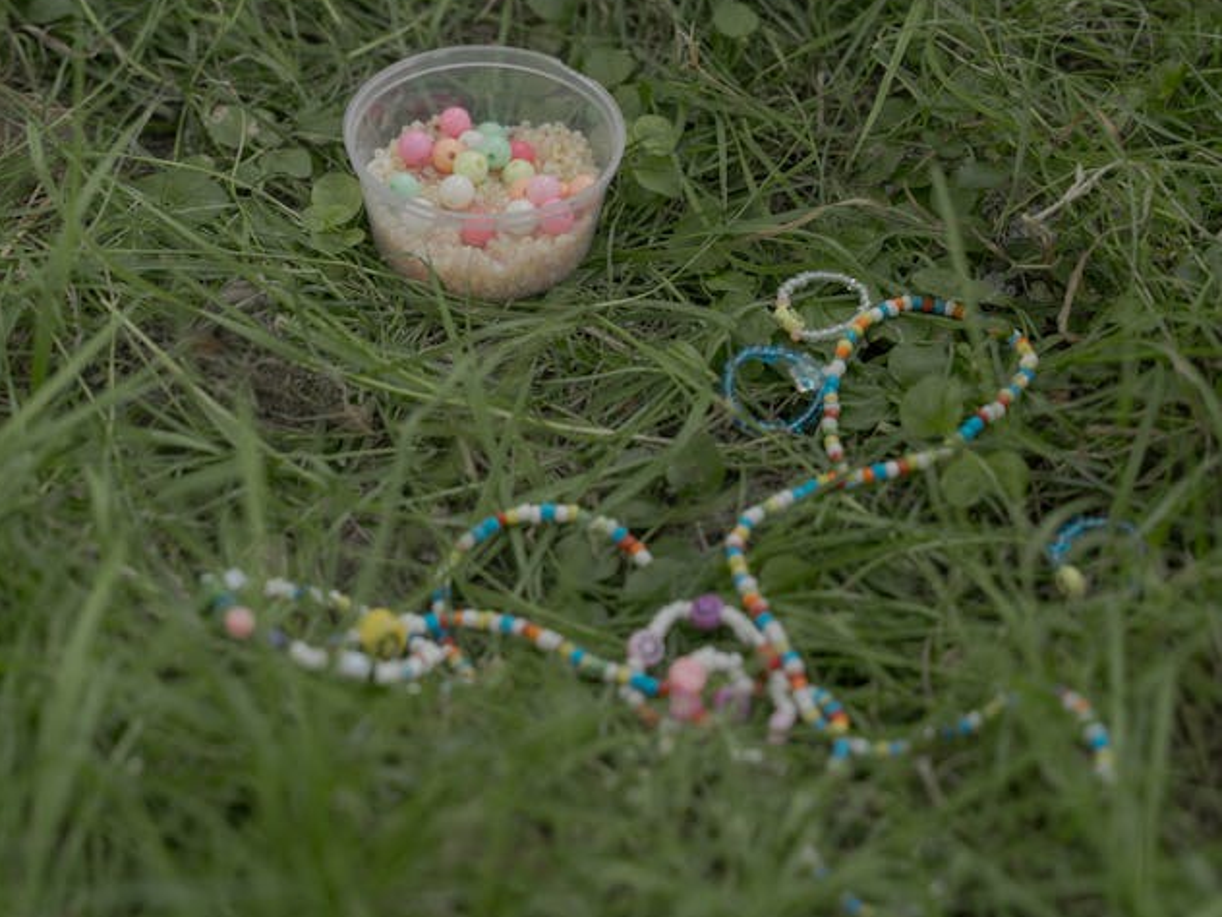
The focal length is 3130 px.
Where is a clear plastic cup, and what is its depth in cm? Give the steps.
Location: (499, 231)
Edges: (414, 55), (553, 281)
Apparent span = √((553 - 414)² + (281 - 55)²) = 265 px
Physical span ≈ 7.2 cm
Depth = focal length × physical span / apparent span = 3130 × 7.2 / 265 = 85.0 cm
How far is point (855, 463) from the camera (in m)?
0.795
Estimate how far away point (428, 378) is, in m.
0.802
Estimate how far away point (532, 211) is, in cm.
81.9
